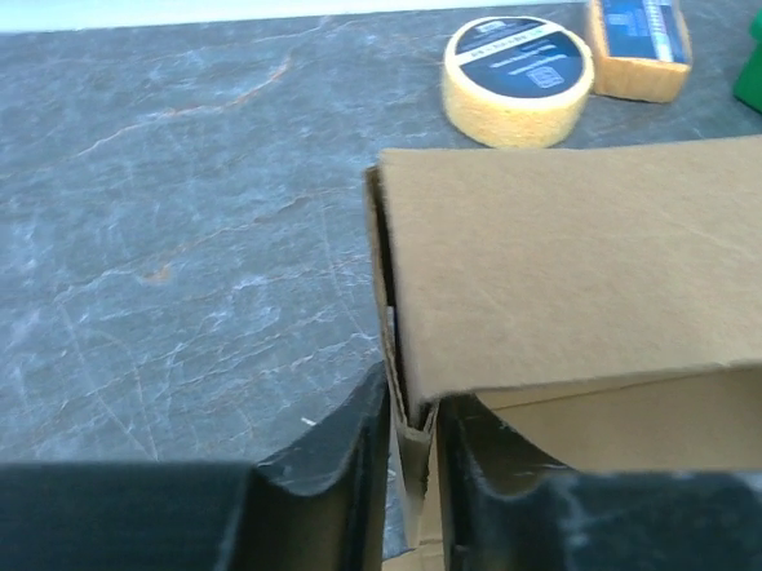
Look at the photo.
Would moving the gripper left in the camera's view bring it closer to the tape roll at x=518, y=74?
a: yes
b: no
b
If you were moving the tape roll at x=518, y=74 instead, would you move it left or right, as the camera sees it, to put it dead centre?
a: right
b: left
b
